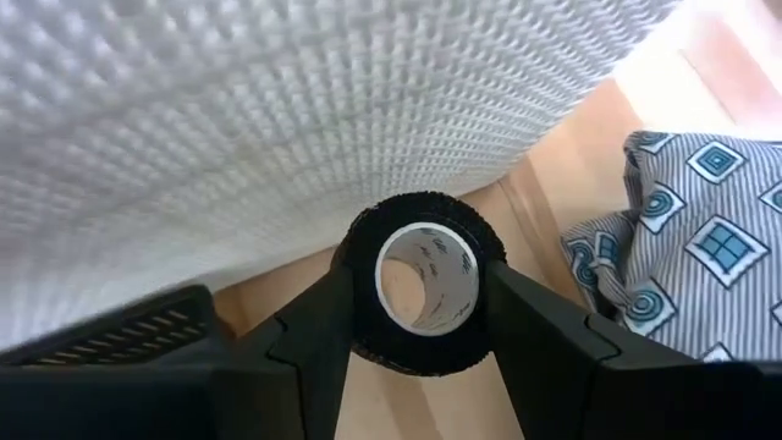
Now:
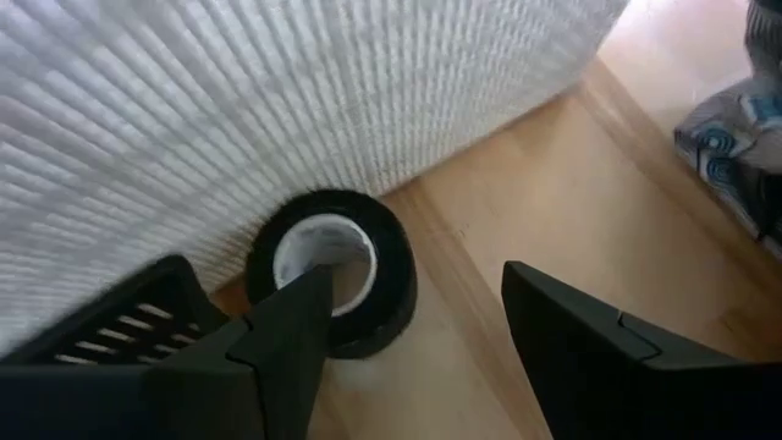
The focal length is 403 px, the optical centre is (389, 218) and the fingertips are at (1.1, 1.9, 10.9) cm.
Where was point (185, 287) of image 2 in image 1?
[201, 309]
